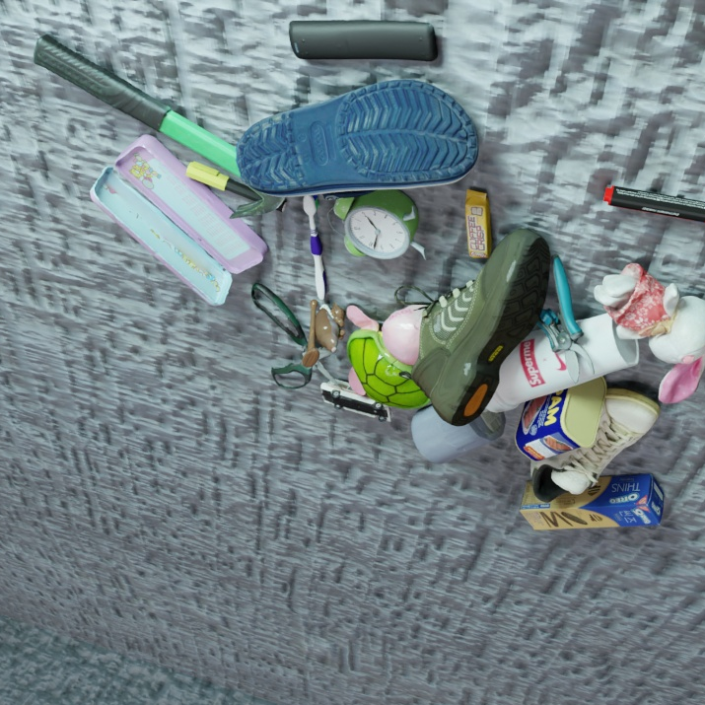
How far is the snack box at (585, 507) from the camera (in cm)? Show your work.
Opposite edges: (520, 506), (664, 499)
Actual size across the line of sight ~ 21.5 cm
Size in the image = sqrt((664 - 520)**2 + (506 - 499)**2) = 144 px
Focal length ~ 900 px
Distance = focal length * actual size / size in the image = 900 * 21.5 / 144 = 134.4 cm
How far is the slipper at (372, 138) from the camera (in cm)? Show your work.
Opposite edges: (235, 146), (476, 129)
Actual size across the line of sight ~ 25.1 cm
Size in the image = sqrt((476 - 235)**2 + (146 - 129)**2) = 242 px
Distance = focal length * actual size / size in the image = 900 * 25.1 / 242 = 93.3 cm
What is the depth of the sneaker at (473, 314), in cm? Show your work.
Opposite edges: (539, 233), (433, 407)
Actual size across the line of sight ~ 23.7 cm
Size in the image = sqrt((539 - 433)**2 + (407 - 233)**2) = 204 px
Distance = focal length * actual size / size in the image = 900 * 23.7 / 204 = 104.6 cm
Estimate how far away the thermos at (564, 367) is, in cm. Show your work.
Opposite edges: (485, 408), (639, 352)
Actual size across the line of sight ~ 20.2 cm
Size in the image = sqrt((639 - 485)**2 + (408 - 352)**2) = 164 px
Distance = focal length * actual size / size in the image = 900 * 20.2 / 164 = 110.9 cm
